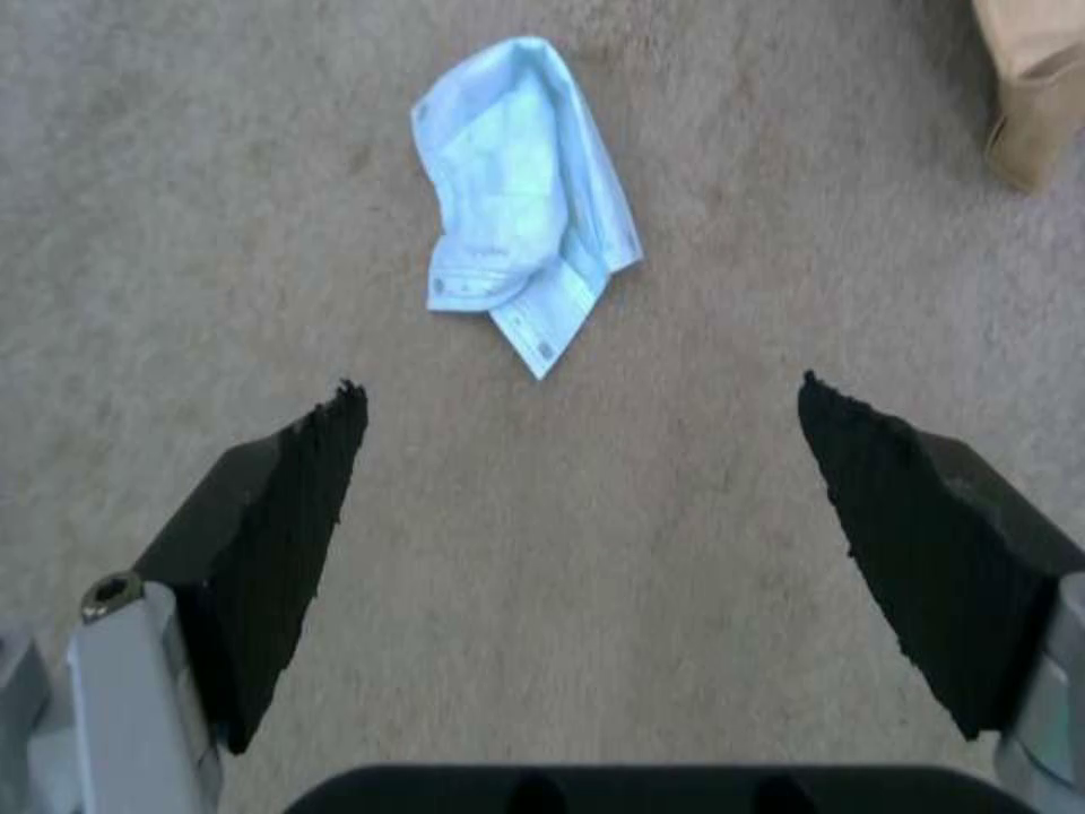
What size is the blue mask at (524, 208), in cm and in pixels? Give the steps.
Physical span ≈ 9.7 cm
Edges: (435, 245), (615, 172)
Apparent span = √((615 − 435)² + (245 − 172)²) = 194 px
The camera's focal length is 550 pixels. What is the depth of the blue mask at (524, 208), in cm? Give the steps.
Distance from the camera = focal length × physical span ÷ apparent span = 550 × 9.7 ÷ 194 = 27.5 cm
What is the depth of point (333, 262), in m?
0.292
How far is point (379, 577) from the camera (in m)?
0.275
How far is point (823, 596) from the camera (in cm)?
27.1
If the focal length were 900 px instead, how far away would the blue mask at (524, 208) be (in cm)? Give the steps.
Distance from the camera = focal length × physical span ÷ apparent span = 900 × 9.7 ÷ 194 = 45.0 cm
